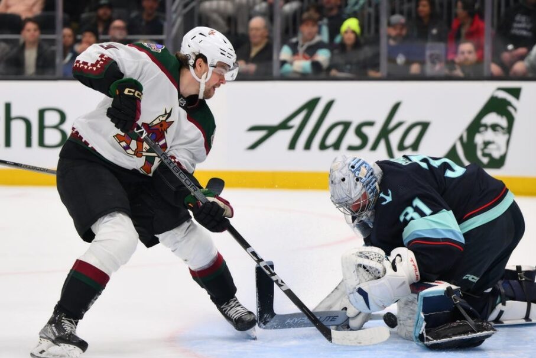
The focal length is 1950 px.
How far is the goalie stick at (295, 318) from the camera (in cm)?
628.5
